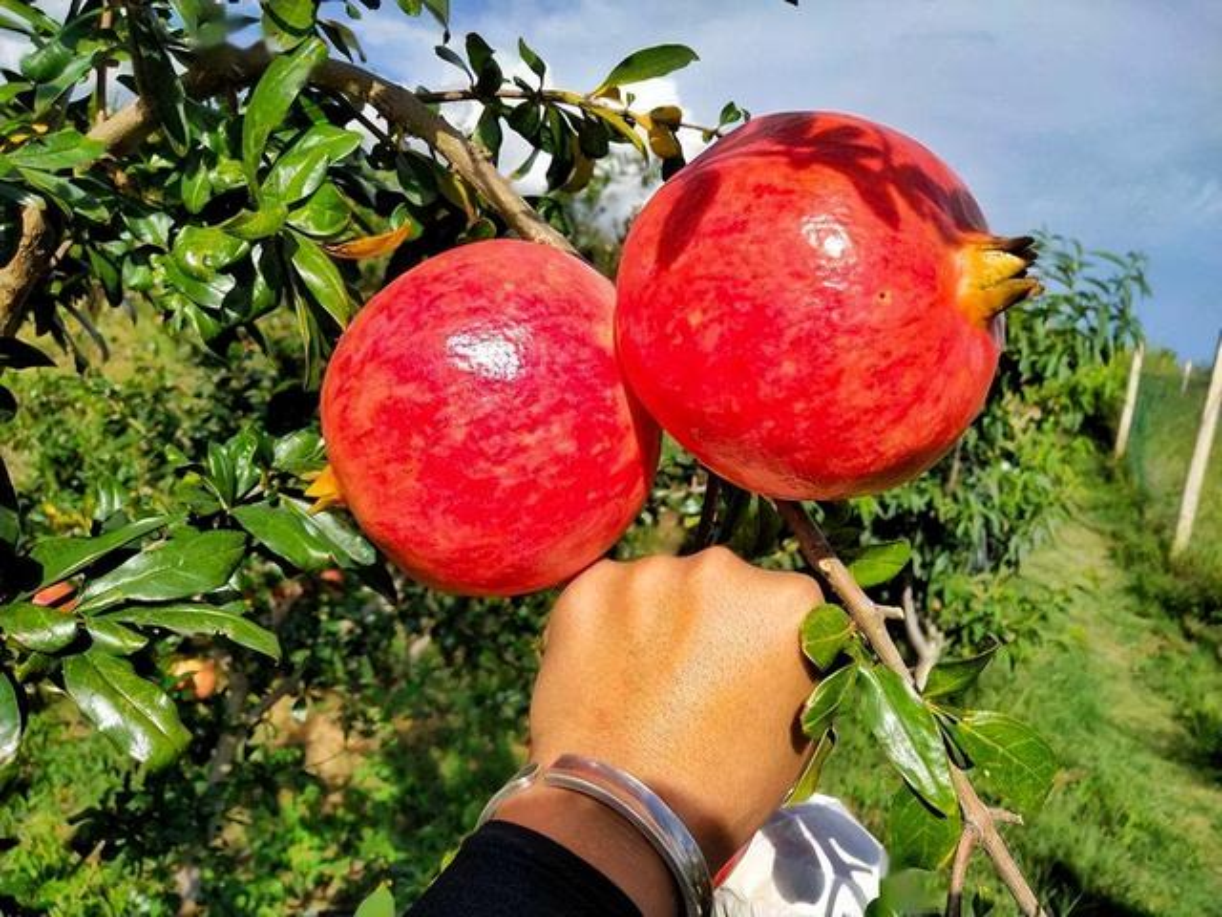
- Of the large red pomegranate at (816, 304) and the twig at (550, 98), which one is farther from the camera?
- the twig
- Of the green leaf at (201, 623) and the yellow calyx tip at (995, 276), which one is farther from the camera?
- the green leaf
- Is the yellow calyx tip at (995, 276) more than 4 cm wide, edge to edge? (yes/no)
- no
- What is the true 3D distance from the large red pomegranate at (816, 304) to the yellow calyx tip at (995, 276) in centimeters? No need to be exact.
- ~5 cm
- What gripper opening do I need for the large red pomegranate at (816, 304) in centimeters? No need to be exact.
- ~11 cm
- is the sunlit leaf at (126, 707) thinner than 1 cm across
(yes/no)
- no
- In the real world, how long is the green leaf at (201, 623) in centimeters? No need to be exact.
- ~6 cm
